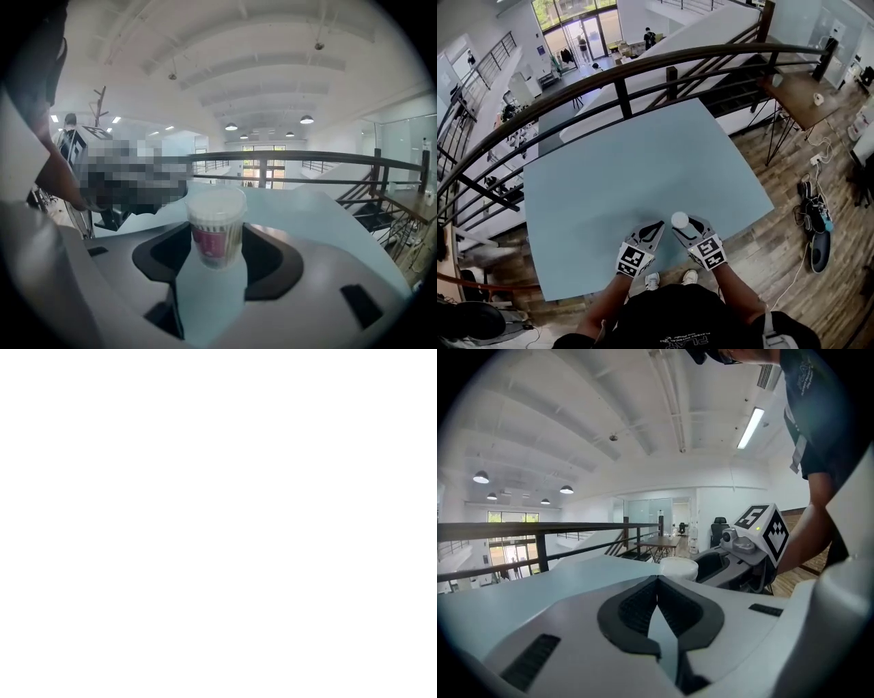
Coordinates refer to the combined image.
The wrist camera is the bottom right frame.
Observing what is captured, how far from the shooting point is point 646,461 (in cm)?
336.9

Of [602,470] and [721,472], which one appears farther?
[602,470]

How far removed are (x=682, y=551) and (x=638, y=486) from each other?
9.319 feet

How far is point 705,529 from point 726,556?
3.144 metres

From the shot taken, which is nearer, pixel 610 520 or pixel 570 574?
pixel 570 574

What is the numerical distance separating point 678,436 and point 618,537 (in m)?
3.580

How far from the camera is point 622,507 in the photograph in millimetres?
5343

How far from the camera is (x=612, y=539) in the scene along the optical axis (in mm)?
3086

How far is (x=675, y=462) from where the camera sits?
3.042 m

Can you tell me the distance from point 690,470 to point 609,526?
9.749 feet

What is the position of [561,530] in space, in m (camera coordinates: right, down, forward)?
(-0.661, 0.043, 0.577)

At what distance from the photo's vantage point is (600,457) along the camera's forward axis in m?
3.377

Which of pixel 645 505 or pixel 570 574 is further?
pixel 645 505

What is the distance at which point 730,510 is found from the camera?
2656 millimetres

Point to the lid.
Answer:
[679, 567]

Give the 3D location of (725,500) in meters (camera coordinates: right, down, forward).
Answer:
(2.113, -0.719, 2.703)

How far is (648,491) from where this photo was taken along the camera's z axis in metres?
3.474

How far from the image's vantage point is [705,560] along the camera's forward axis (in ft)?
0.557
